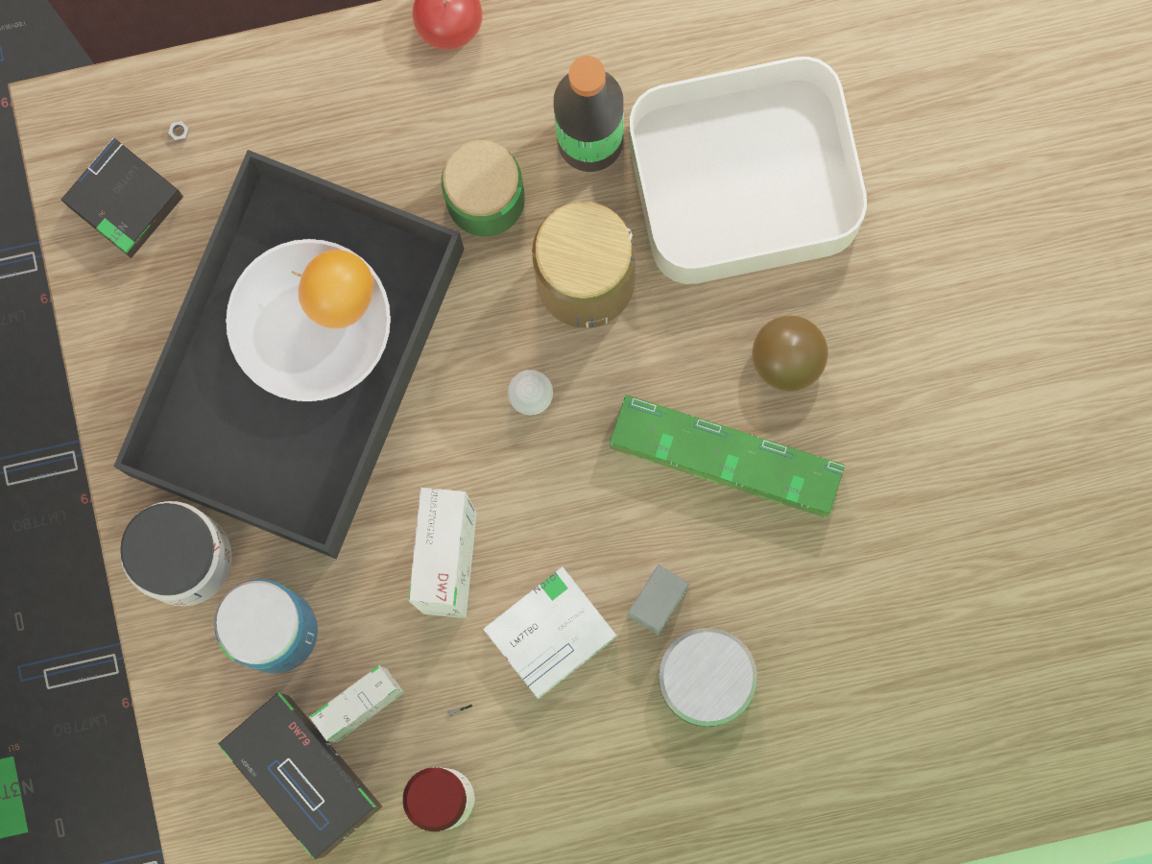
Depth to the box at column 443, row 553, please. Tell me briefly.
Close to 2.26 m.
What's the spatial distance between the bowl at column 294, row 339 and the can at column 708, row 677? Tell me briefly.
Around 0.47 m.
How far away does the ball at column 789, row 353 sit from the point where this was shot? Answer in a sentence.
I'd estimate 2.39 m.
How far from the camera would you say the bowl at column 294, row 339 is? Tell me briefly.
About 2.46 m.
From this vantage point, how far off is the can at column 708, row 677? Tell me briefly.
Somewhere near 2.39 m.
